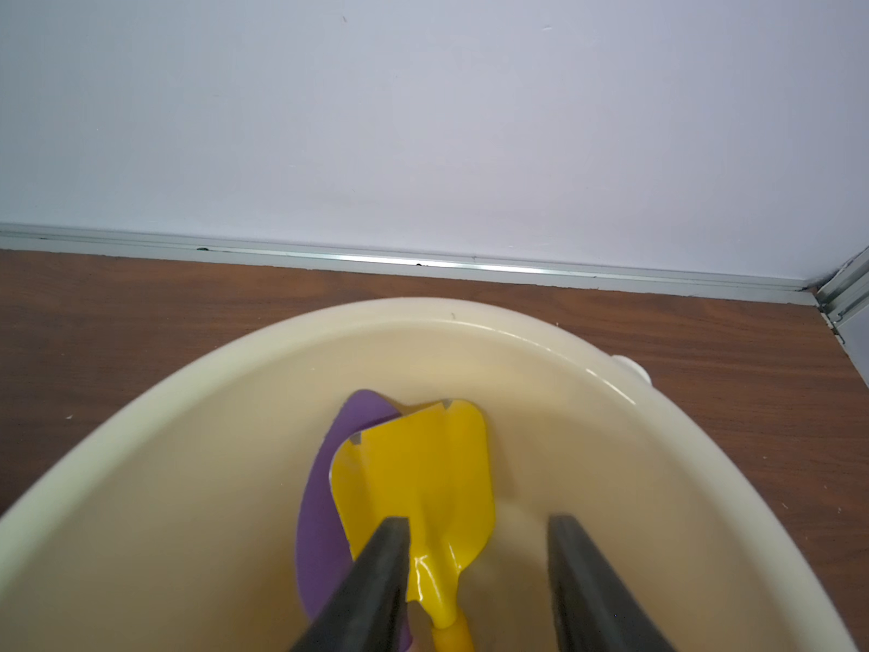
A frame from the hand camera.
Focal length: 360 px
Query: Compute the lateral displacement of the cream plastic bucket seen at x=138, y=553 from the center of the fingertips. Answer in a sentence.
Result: In the left-right direction, the cream plastic bucket seen at x=138, y=553 is displaced from the claw by 4.0 inches left.
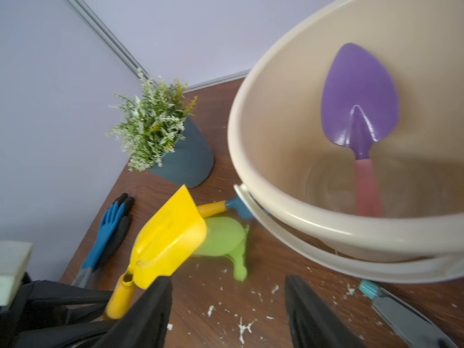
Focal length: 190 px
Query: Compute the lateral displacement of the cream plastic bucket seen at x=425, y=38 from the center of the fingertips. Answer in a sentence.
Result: In the left-right direction, the cream plastic bucket seen at x=425, y=38 is displaced from the claw by 6.8 inches right.
